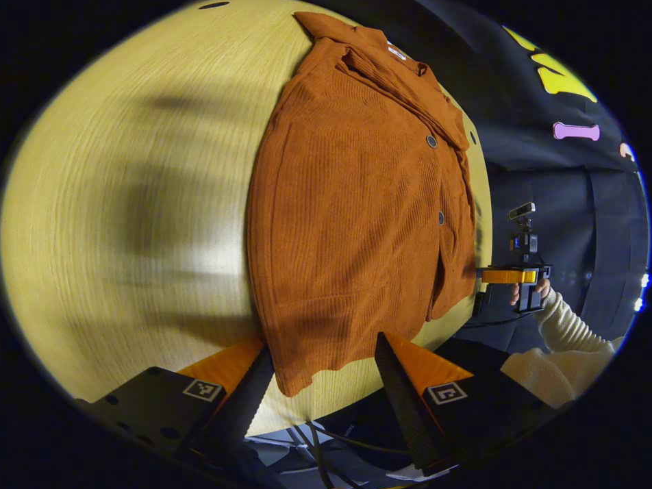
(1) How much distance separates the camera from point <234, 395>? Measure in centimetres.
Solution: about 6.8 cm
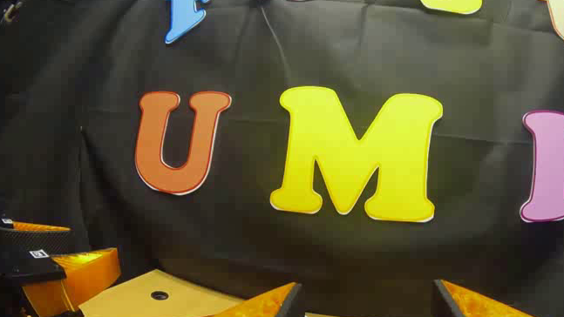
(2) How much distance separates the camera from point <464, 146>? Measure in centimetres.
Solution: about 51.4 cm
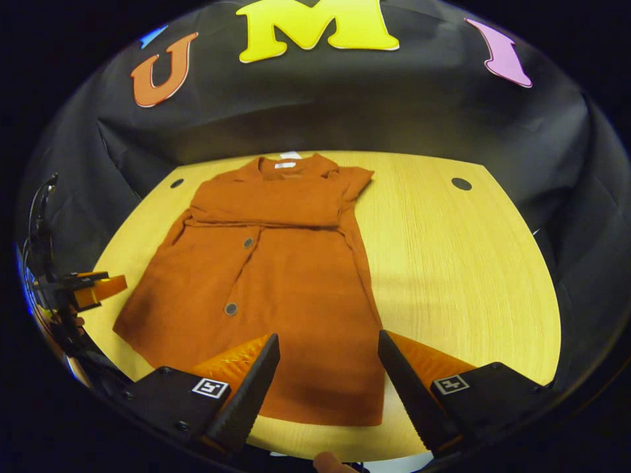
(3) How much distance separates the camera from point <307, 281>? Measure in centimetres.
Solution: about 28.9 cm
